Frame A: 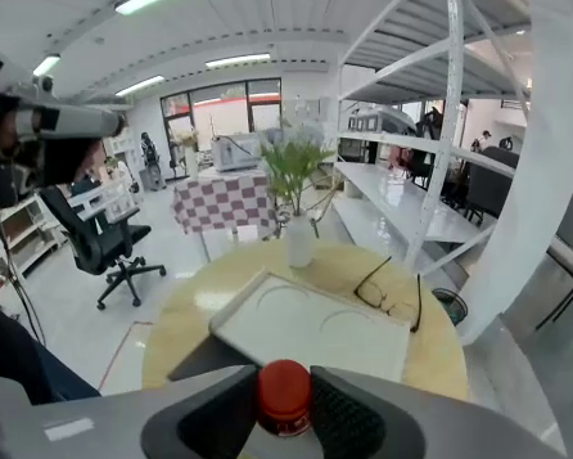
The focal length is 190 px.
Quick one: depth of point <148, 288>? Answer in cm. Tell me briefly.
Approximately 139.1 centimeters.
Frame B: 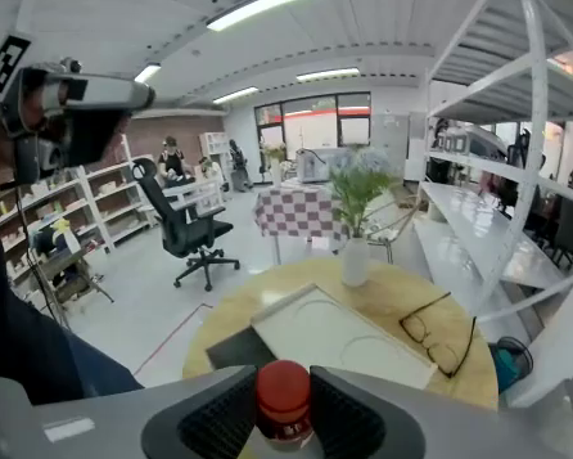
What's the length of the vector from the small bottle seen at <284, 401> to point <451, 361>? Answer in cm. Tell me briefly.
35.0 centimeters or so.
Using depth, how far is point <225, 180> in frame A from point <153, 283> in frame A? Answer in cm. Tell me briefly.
112.1 centimeters
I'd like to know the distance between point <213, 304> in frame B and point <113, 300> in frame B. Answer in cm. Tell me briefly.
128.4 centimeters
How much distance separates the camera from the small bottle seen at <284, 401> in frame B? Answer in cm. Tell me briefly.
Approximately 7.4 centimeters.
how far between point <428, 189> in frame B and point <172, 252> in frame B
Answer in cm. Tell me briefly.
The distance is about 257.1 centimeters.
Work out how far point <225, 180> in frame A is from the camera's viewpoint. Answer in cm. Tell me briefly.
I'd estimate 119.5 centimeters.
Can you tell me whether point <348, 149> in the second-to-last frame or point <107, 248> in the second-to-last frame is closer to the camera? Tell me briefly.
The nearer one is point <107, 248> in the second-to-last frame.
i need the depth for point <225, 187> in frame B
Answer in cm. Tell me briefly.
I'd say 523.8 centimeters.
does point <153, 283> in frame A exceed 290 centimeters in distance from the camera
no
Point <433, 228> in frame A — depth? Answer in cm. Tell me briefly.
Around 90.1 centimeters.
